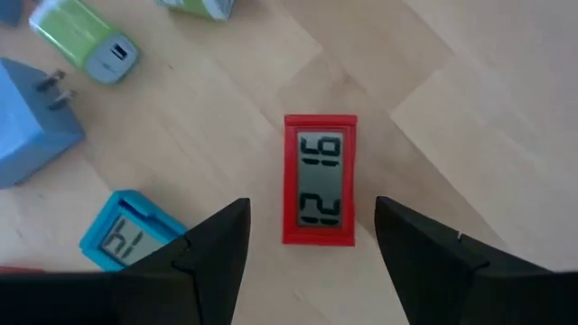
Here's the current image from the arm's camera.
Prompt: If someone named the wrong side of the red digital clock for the pale blue block located at (41, 131) from the camera's view, which side would the error say: left or right? Format: JSON
Response: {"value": "right"}

Prompt: If a finger tracing straight across the picture must touch the pale blue block located at (41, 131) before the red digital clock, does it start from the right or left? Format: JSON
Response: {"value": "left"}

